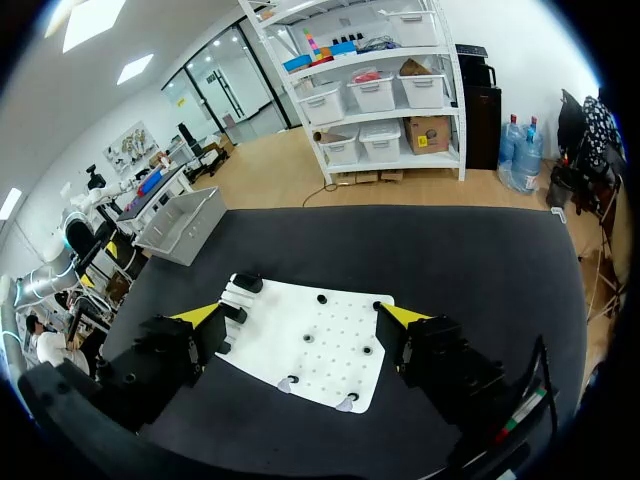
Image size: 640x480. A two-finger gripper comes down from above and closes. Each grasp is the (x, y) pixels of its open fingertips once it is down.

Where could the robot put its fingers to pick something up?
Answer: [[289, 396], [294, 370]]

